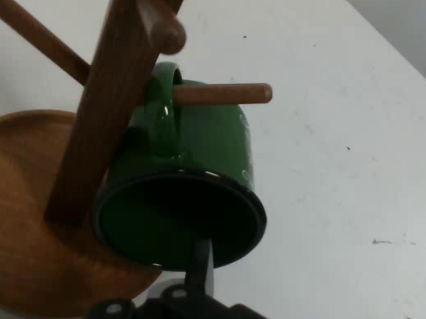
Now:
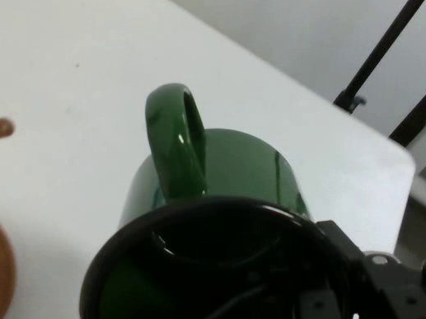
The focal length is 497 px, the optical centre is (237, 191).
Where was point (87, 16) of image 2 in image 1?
out of view
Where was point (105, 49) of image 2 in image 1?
[270, 23]
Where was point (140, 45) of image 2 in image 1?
[302, 26]
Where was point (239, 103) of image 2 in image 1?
[388, 105]
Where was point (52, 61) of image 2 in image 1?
[223, 26]
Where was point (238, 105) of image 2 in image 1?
[387, 106]
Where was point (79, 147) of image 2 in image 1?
hidden
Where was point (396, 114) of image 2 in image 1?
out of view
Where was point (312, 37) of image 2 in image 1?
out of view
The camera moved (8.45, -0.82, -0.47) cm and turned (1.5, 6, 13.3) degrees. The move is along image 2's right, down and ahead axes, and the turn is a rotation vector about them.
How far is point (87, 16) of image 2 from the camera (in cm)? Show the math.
Same point in image 1: out of view, so can't triangulate
Estimated depth: about 57.8 cm
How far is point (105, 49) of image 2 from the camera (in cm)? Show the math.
Same point in image 1: (270, 23)
Lens distortion: small
With the camera's turn undone = (270, 23) rotated by (-1.5, -6, -13.3) degrees = (180, 40)
Disparity in x = 180 - 105 = 75 px
Pixels from centre = 180 - 237 = -57 px
Depth = (focal length * move right - pixels from centre * move ahead) / disparity = (497 * 8.45 - (-57) * (-0.47)) / 75 = (4199.65 - 26.79) / 75 = 4172.86 / 75 = 55.6 cm
